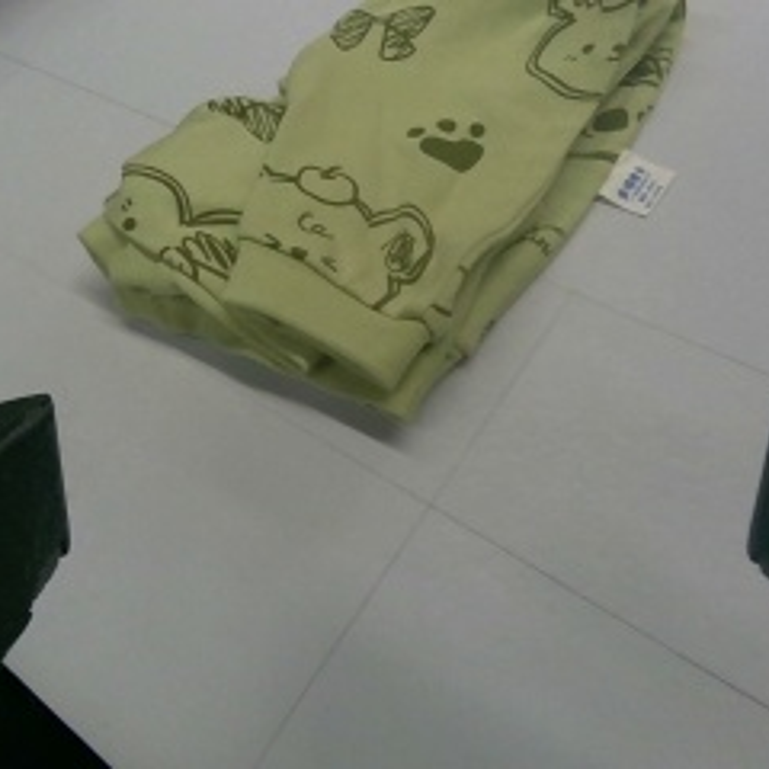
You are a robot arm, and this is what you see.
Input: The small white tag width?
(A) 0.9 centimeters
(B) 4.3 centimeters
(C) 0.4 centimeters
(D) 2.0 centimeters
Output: D
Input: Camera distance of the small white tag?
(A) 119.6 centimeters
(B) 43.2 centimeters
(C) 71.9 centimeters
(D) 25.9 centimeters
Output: D
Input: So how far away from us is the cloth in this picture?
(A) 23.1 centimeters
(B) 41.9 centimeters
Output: A
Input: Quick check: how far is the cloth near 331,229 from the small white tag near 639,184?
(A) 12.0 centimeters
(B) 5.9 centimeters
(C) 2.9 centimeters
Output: A
